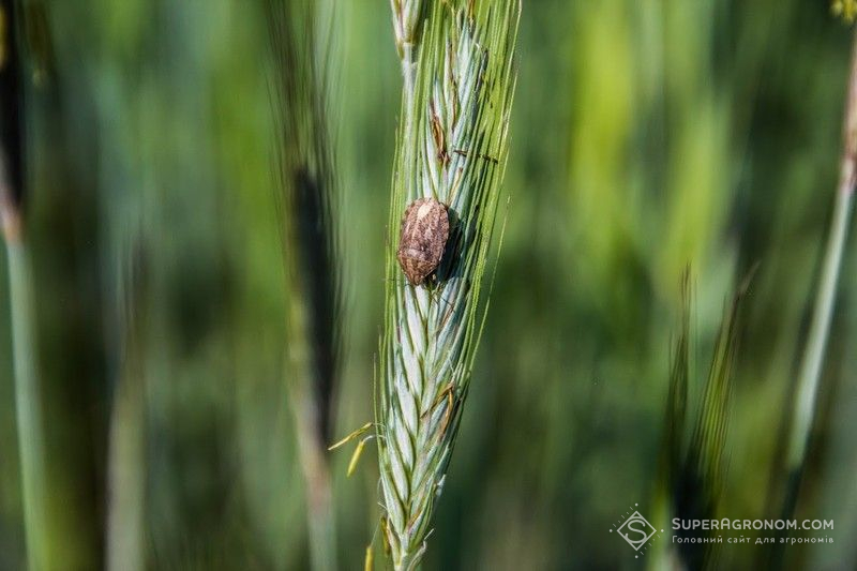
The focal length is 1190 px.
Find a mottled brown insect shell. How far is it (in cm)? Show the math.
Position in the image: (422, 239)
Edge pixels: (414, 284), (431, 198)
Size in the image = sqrt((431 - 414)**2 + (284 - 198)**2) = 88 px
Actual size ~ 1.1 cm
Distance from the camera = focal length * actual size / size in the image = 1190 * 1.1 / 88 = 14.9 cm
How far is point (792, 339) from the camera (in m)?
0.195
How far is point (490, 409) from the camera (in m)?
0.187
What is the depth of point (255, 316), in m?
0.180
